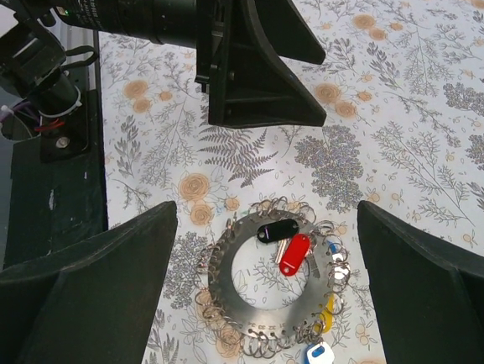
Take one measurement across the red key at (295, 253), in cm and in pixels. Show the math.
Real size ≈ 4.9 cm
Edges: (284, 275), (305, 235)
Size in the image = √((305 − 284)² + (275 − 235)²) = 45 px
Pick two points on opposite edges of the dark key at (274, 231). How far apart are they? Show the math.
Real size ≈ 4.8 cm
Edges: (258, 236), (298, 225)
Size in the image = √((298 − 258)² + (236 − 225)²) = 41 px
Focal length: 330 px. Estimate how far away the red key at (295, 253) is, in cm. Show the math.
Depth = focal length × real size / size in the image = 330 × 4.9 / 45 = 35.9 cm
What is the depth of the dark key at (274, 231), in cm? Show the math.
Depth = focal length × real size / size in the image = 330 × 4.8 / 41 = 38.6 cm
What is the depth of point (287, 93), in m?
0.23
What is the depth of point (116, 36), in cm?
60.4
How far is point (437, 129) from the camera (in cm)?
44.7
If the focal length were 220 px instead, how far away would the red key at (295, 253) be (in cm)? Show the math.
Depth = focal length × real size / size in the image = 220 × 4.9 / 45 = 24.0 cm
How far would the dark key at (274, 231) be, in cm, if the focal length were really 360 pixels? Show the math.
Depth = focal length × real size / size in the image = 360 × 4.8 / 41 = 42.1 cm
